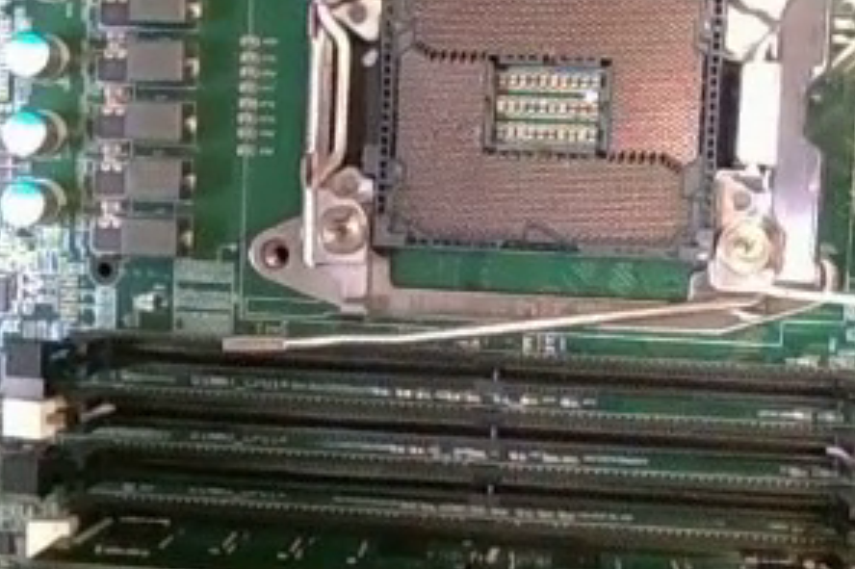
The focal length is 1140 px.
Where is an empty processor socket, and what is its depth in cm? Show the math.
Position in the image: (547, 102)
Edge pixels: (386, 100), (726, 113)
Size in the image = sqrt((726 - 386)^2 + (113 - 100)^2) = 340 px
Actual size ≈ 5.9 cm
Depth = focal length * actual size / size in the image = 1140 * 5.9 / 340 = 19.8 cm
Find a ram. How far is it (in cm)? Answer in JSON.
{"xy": [356, 547], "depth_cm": 20.1}
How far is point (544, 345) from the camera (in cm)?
20.1
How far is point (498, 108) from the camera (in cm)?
20.0
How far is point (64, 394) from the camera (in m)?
0.204
